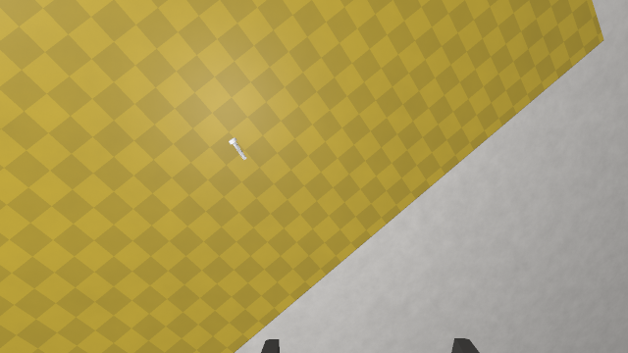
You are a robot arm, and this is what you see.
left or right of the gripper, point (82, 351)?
left
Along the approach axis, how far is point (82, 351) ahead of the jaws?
approx. 15.8 cm
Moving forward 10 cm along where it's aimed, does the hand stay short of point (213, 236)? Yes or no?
yes
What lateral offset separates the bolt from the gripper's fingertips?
left by 9.3 cm
